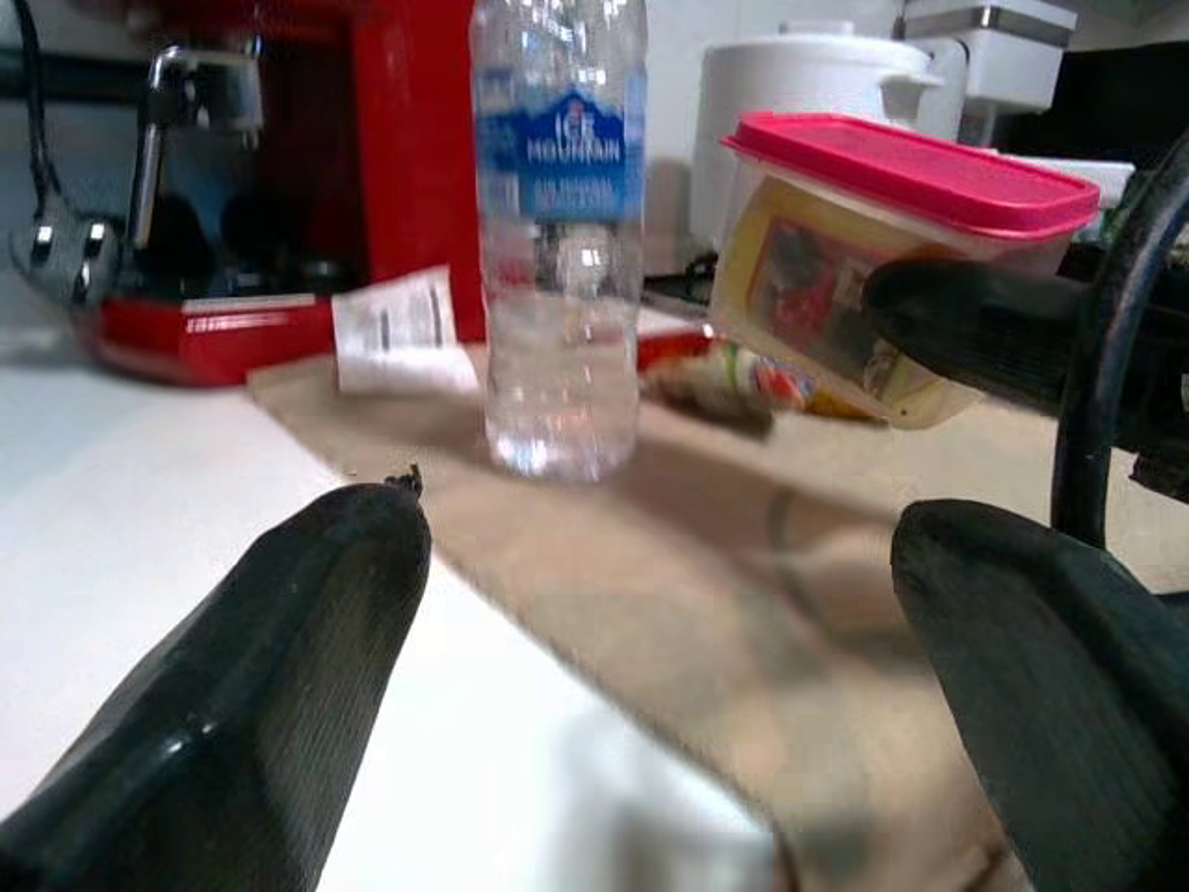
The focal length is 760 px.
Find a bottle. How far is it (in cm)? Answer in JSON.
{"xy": [560, 64], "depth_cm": 23.7}
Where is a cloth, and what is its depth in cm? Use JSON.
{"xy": [712, 584], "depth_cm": 22.7}
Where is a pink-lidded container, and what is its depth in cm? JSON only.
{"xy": [840, 196], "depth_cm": 20.3}
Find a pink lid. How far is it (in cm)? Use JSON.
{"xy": [972, 190], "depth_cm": 18.2}
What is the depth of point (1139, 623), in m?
0.065
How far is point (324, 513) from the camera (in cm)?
8.2
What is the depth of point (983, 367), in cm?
17.2
